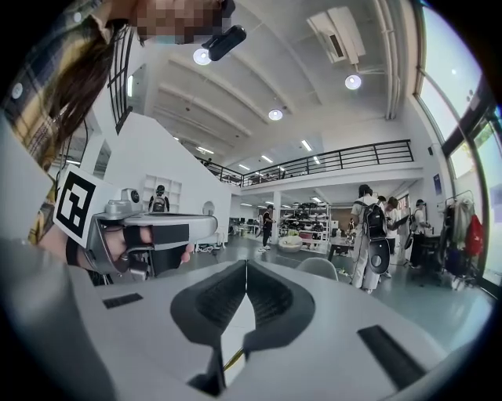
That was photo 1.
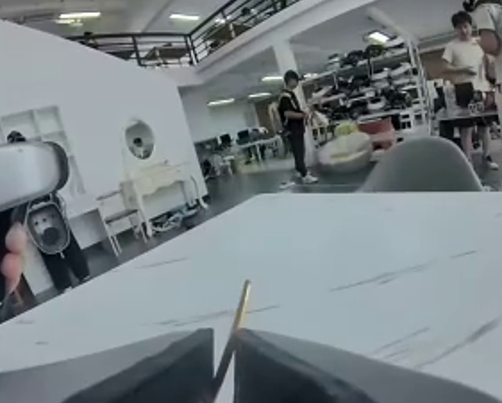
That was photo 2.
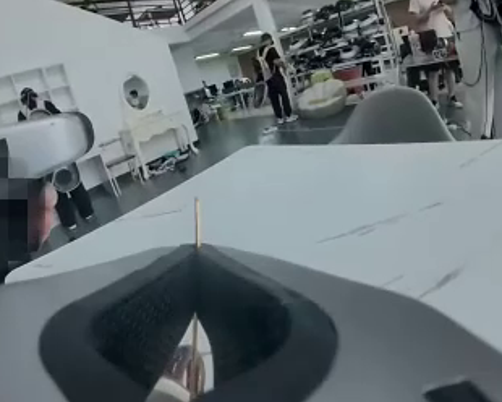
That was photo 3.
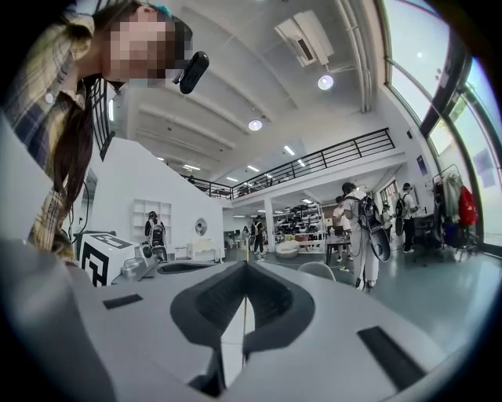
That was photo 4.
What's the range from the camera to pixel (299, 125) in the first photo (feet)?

about 15.1 feet

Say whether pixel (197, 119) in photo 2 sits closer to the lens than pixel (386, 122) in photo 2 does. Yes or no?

no

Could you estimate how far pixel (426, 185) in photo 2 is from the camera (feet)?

about 2.5 feet

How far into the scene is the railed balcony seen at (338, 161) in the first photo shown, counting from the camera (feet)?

about 11.4 feet

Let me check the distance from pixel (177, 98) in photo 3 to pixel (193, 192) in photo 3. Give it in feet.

about 12.6 feet

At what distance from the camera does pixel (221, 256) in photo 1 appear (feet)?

about 9.4 feet

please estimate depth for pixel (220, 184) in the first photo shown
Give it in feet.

about 13.8 feet

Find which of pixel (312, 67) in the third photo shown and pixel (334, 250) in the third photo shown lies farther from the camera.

pixel (312, 67) in the third photo shown

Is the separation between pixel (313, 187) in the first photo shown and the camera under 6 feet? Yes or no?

no

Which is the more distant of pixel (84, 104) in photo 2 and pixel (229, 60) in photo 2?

pixel (229, 60) in photo 2

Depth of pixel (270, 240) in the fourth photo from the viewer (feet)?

about 15.3 feet

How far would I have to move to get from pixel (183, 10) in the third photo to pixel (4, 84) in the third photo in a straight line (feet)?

about 15.7 feet

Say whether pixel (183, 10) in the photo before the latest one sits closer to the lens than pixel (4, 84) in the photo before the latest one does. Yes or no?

no

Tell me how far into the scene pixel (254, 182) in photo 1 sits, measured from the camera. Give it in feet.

about 20.7 feet

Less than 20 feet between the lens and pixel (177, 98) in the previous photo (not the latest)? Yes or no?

yes

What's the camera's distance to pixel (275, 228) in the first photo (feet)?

about 15.3 feet

